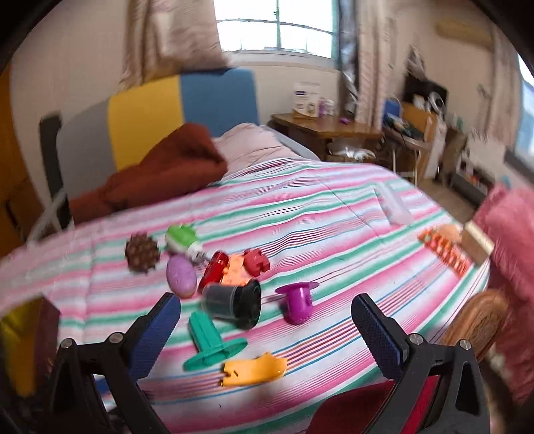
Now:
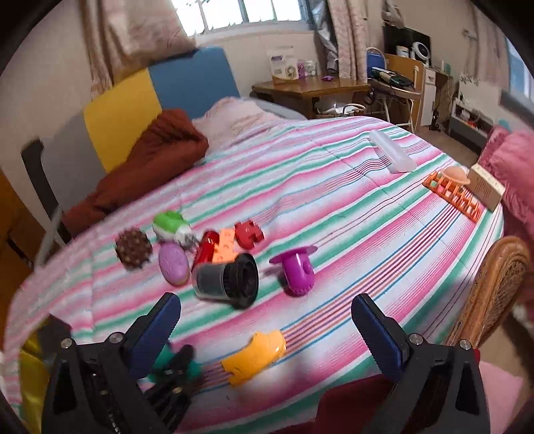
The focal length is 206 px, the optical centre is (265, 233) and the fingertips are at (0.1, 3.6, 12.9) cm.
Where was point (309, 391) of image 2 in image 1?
[300, 407]
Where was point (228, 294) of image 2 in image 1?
[235, 315]
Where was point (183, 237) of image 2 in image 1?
[194, 253]
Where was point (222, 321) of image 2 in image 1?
[223, 336]
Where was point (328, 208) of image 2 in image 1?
[331, 250]
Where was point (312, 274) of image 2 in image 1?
[311, 307]
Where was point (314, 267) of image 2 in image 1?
[313, 300]
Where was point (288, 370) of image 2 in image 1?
[280, 387]
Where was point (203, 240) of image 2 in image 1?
[213, 260]
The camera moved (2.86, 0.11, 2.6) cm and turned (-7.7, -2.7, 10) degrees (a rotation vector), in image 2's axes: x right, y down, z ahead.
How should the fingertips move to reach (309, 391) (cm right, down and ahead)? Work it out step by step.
Same point in image 1: (300, 407)
Lens distortion: too large to triangulate
Depth ≈ 14.7 cm
Right of the camera ≈ 4.1 cm
Down from the camera ≈ 14.9 cm
From the fingertips = (right, down, depth) - fingertips = (4.1, 14.9, 14.7) - (0.1, 3.6, 12.9) = (4.0, 11.3, 1.8) cm
Would the fingertips close on that exact spot? no
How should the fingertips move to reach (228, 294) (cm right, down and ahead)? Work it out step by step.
Same point in image 1: (235, 315)
Lens distortion: small
With the camera's turn undone = (235, 315) rotated by (7.7, 2.7, -10) degrees = (258, 287)
Disparity in x = 258 - 228 = 30 px
Pixels from centre = 258 - 265 = -7 px
Depth = (focal length * move right - pixels from centre * move ahead) / disparity = (206 * 2.86 - (-7) * 2.6) / 30 = (589.16 - (-18.2)) / 30 = 607.36 / 30 = 20.2 cm
Right of the camera ≈ -3.8 cm
Down from the camera ≈ 6.3 cm
From the fingertips = (right, down, depth) - fingertips = (-3.8, 6.3, 20.2) - (0.1, 3.6, 12.9) = (-3.9, 2.7, 7.3) cm
Would the fingertips close on that exact spot? no
